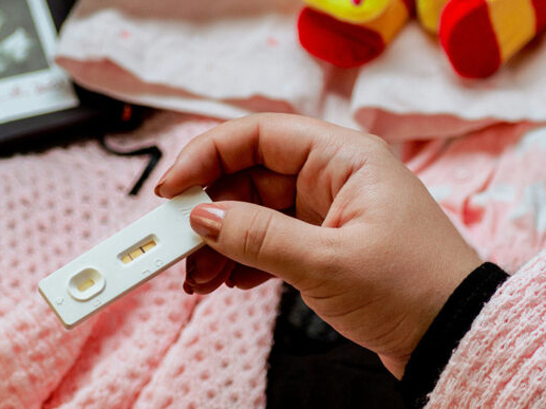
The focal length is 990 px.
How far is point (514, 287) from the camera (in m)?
0.34
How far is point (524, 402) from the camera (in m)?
0.33
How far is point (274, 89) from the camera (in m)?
0.50
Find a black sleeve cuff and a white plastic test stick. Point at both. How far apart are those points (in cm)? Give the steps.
Black sleeve cuff: pixel (447, 334), depth ≈ 34.8 cm
White plastic test stick: pixel (124, 259), depth ≈ 36.1 cm
Difference across the image ≈ 11.8 cm
Depth difference = 36.1 − 34.8 = 1.3 cm
Straight-line distance = √(difference across the image² + depth difference²) = √(11.8² + 1.3²) = 11.9 cm
